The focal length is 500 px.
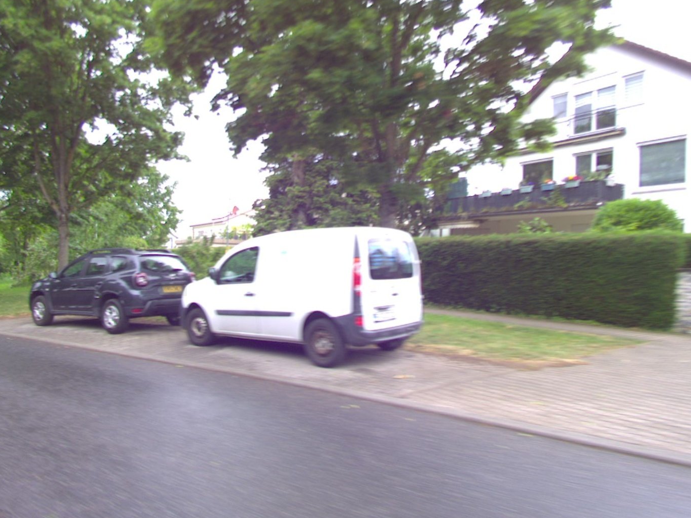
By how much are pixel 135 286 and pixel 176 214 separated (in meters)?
71.8

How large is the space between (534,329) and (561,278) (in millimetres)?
2598

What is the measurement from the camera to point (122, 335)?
30.0 feet

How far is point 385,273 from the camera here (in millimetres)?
6611

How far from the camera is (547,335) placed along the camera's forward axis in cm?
893

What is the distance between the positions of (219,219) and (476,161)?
2176 inches

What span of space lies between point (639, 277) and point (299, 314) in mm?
7600

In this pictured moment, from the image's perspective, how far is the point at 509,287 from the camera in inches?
511

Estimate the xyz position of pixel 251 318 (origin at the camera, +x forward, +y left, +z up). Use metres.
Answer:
(7.30, 1.38, -0.85)

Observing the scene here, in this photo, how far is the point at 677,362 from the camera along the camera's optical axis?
6.79 metres

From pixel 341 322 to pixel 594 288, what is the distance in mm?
7335

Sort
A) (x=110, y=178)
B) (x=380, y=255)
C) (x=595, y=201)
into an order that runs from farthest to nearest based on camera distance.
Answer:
1. (x=595, y=201)
2. (x=110, y=178)
3. (x=380, y=255)

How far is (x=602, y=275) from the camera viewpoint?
11.2m

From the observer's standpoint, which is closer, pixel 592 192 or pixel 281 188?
pixel 592 192

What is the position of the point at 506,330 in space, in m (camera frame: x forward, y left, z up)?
(9.78, -3.04, -1.33)

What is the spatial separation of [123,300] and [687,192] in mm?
19402

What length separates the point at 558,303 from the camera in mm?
12087

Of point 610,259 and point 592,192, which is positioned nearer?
point 610,259

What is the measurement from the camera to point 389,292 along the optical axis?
663 cm

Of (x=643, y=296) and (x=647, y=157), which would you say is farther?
(x=647, y=157)

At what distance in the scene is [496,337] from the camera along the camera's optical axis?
8660 millimetres

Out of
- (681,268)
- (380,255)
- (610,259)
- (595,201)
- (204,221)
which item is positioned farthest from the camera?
(204,221)

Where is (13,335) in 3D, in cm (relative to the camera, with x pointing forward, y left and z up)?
(951, 655, -146)
